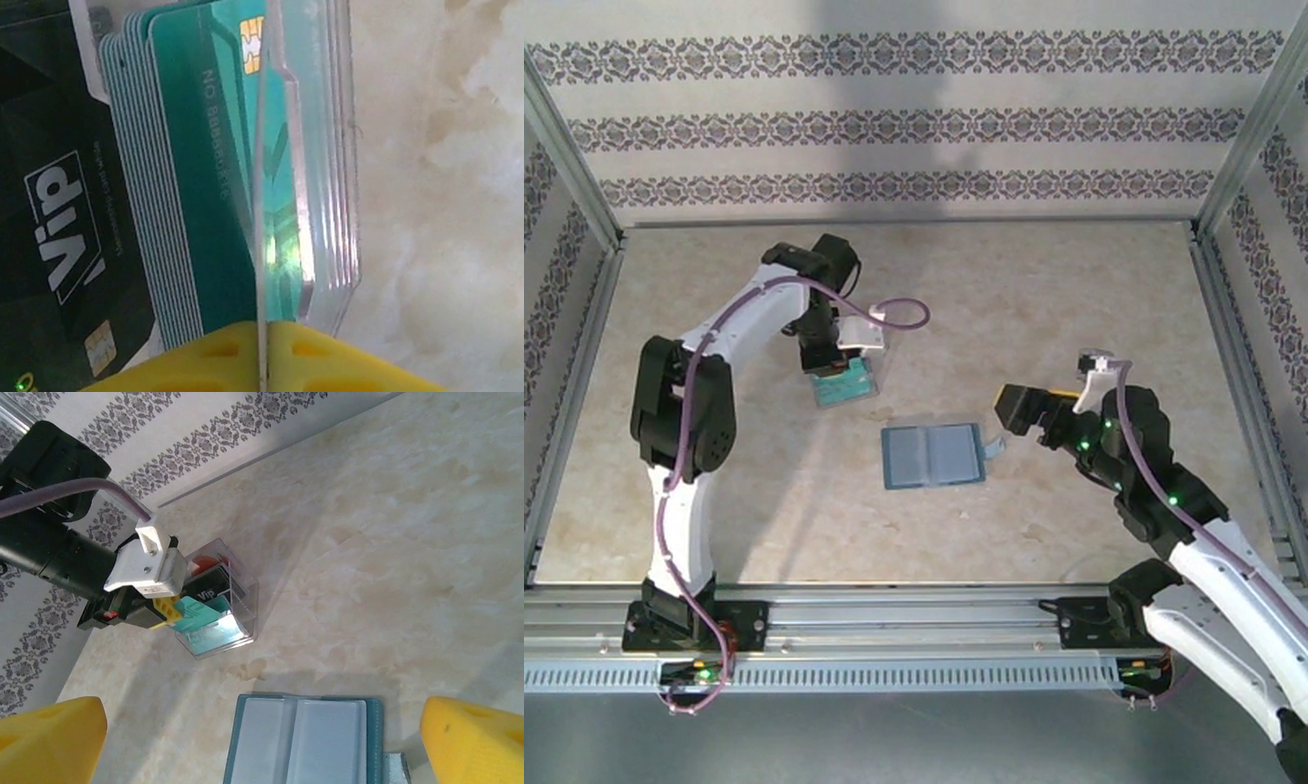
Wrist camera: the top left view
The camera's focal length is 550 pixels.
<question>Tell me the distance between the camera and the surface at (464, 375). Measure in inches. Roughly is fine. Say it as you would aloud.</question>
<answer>seven inches</answer>
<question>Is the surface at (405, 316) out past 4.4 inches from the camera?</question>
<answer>yep</answer>
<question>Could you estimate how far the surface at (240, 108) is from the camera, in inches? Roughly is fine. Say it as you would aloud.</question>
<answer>four inches</answer>
